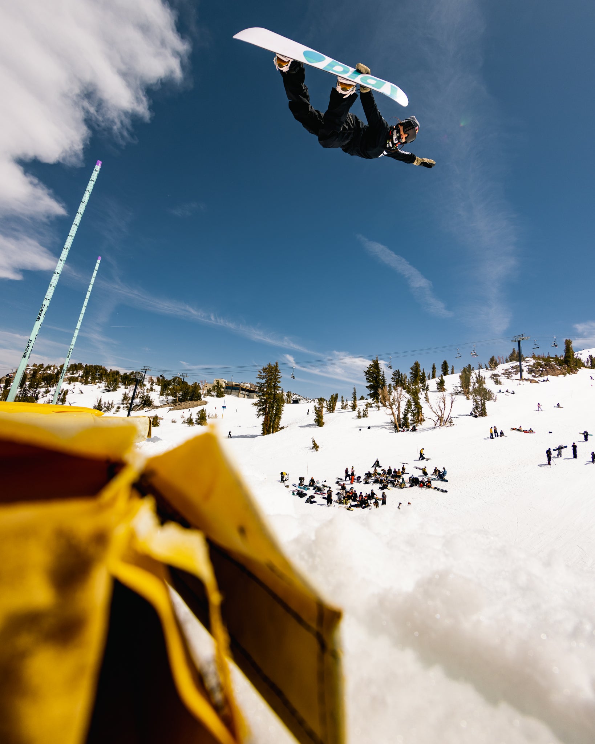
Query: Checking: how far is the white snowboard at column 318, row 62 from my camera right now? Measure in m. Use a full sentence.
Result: The white snowboard at column 318, row 62 sits 2.82 m from the camera.
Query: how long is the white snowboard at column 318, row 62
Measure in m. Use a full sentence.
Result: Judging from the image, the white snowboard at column 318, row 62 is about 1.42 m long.
